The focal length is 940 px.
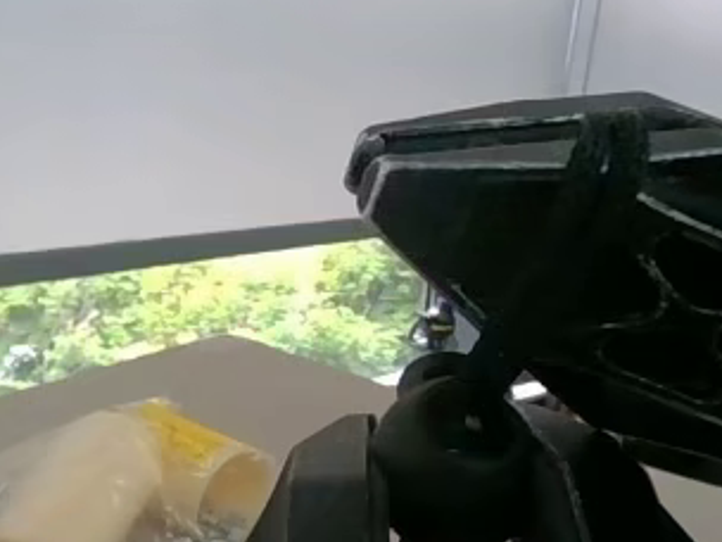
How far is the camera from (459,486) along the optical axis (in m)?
0.08

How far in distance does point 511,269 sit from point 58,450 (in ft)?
1.28

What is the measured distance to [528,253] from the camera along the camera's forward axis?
2.98 inches

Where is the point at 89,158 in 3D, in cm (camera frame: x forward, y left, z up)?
(81.2, 23.2, 9.6)

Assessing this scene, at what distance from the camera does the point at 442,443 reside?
3.29 inches

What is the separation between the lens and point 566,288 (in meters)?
0.08

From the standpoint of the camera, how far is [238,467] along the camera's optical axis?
47.2 centimetres

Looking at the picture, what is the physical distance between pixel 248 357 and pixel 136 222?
0.586 ft

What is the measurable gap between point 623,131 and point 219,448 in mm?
420

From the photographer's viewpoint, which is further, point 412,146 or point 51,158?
point 51,158

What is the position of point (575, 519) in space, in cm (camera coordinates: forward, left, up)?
(7.1, -1.7, -1.9)

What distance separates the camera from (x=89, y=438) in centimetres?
43.6

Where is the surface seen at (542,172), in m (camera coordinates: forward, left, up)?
(0.073, -0.014, 0.007)

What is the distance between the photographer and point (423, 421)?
8.5 centimetres

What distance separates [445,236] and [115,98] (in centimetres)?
78.5

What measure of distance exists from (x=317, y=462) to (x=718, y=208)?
40 mm

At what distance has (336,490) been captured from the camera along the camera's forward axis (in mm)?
79

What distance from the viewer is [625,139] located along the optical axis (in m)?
0.07
